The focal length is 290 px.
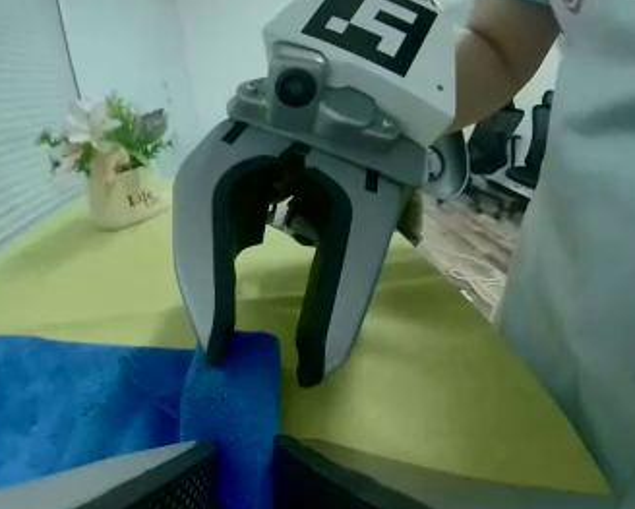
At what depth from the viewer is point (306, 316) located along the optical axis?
0.362 feet

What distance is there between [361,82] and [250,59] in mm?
2911

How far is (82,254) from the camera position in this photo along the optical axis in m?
0.286

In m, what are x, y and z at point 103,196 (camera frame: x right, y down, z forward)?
(-0.288, -0.091, 0.333)

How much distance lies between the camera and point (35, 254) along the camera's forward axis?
0.977ft

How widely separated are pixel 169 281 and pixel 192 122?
7.971ft

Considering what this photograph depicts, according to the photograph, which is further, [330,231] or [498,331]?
[498,331]

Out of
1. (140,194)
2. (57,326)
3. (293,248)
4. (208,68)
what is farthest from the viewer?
(208,68)

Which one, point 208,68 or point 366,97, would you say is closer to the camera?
point 366,97

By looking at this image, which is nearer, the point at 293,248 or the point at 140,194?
the point at 293,248

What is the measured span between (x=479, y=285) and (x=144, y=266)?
5.798 ft

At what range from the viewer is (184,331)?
0.171 m

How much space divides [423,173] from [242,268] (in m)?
0.162

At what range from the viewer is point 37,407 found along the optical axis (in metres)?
0.094

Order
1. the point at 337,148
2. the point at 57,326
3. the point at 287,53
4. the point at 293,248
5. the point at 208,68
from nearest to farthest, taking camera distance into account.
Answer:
the point at 287,53 → the point at 337,148 → the point at 57,326 → the point at 293,248 → the point at 208,68

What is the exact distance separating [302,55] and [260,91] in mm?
26

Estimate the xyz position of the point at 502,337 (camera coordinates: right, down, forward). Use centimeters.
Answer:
(11.8, 4.8, 17.5)

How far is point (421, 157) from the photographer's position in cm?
14.8

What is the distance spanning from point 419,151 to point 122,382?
0.194m

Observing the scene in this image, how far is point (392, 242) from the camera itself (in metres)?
0.288

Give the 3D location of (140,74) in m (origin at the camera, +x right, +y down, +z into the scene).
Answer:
(-0.796, -0.920, 1.157)

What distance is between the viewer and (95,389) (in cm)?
11.2

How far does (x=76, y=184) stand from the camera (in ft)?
1.964
